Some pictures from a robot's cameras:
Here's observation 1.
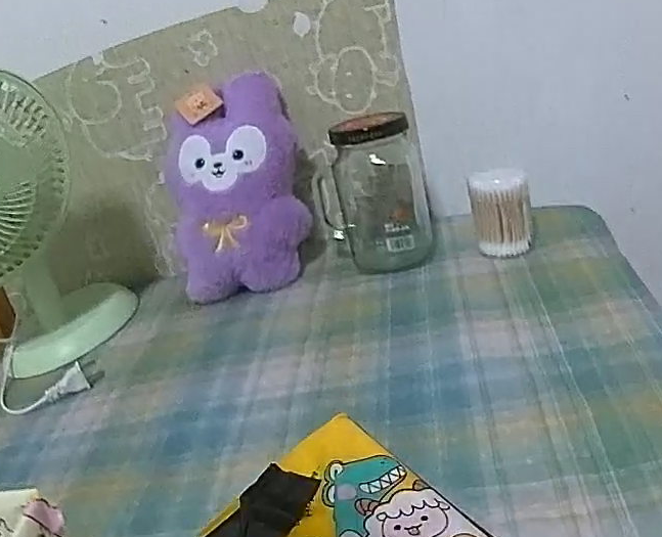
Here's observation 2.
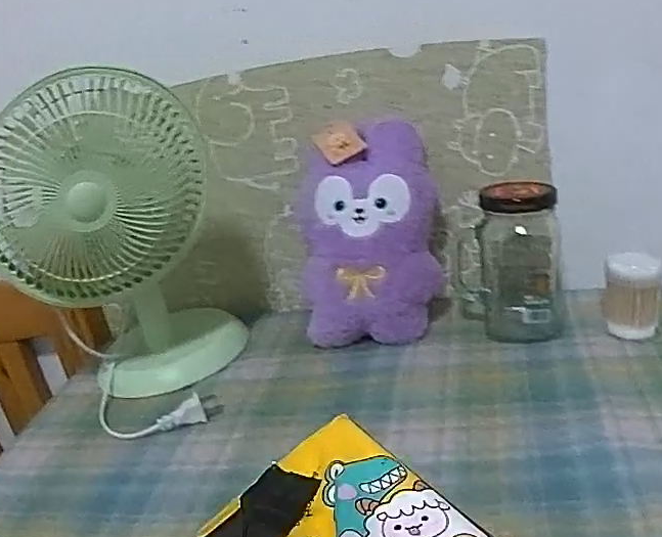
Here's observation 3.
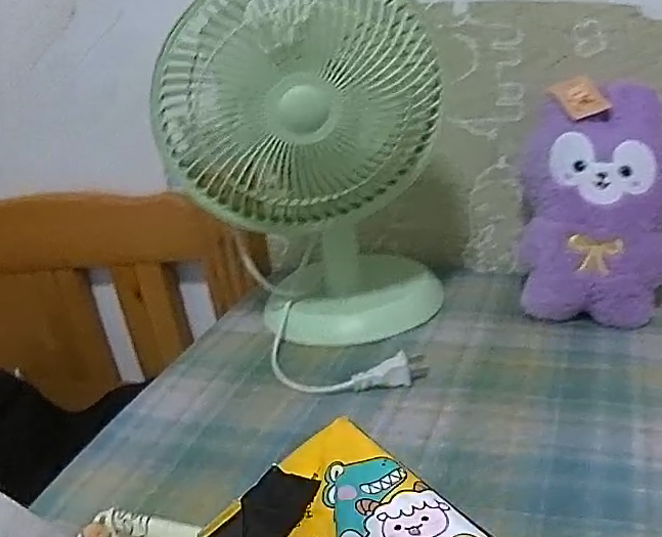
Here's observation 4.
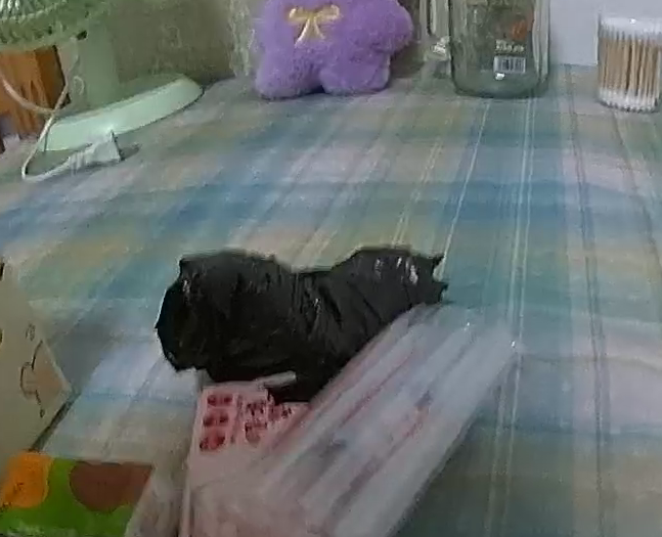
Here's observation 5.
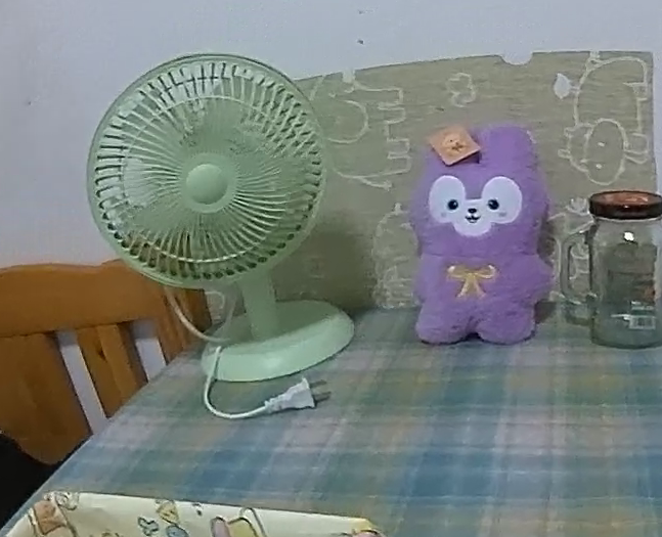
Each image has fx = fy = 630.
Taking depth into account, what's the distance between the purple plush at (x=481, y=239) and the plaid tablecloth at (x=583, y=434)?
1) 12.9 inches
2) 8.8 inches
2) 8.8 inches

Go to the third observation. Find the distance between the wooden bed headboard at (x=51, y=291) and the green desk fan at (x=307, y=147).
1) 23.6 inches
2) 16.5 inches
1) 23.6 inches

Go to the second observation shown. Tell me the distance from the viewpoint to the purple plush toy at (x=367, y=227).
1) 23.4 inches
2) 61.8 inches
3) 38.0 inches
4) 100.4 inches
1) 23.4 inches

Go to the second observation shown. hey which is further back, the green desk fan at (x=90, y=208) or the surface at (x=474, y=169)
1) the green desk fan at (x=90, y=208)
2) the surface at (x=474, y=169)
2) the surface at (x=474, y=169)

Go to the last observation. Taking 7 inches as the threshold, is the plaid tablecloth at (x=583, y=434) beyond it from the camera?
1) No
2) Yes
2) Yes

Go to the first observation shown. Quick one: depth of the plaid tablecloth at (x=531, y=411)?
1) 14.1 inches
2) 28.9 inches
1) 14.1 inches

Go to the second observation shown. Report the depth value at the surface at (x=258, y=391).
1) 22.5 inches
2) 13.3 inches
1) 22.5 inches

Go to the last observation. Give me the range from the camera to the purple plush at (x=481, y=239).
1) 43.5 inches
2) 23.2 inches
2) 23.2 inches

